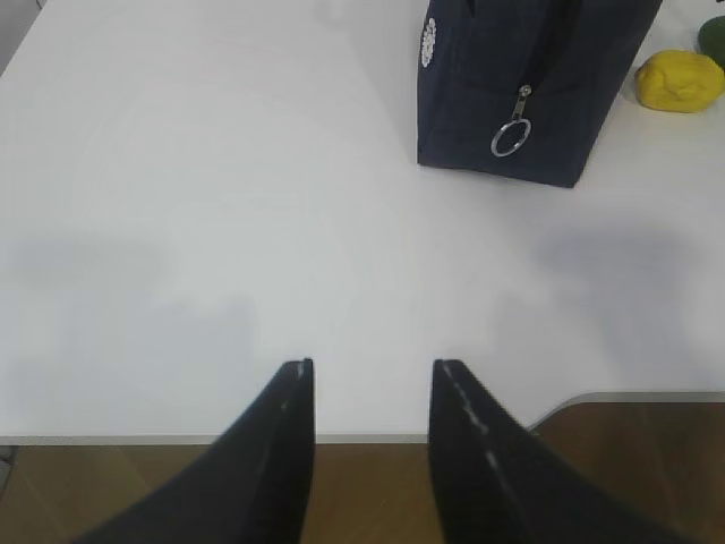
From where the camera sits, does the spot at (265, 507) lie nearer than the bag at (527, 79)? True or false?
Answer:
True
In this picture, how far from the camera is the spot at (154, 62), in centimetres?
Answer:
About 39.1 centimetres
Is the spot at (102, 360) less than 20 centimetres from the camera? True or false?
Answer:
False
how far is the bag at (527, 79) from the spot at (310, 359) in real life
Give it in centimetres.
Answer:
About 16.6 centimetres
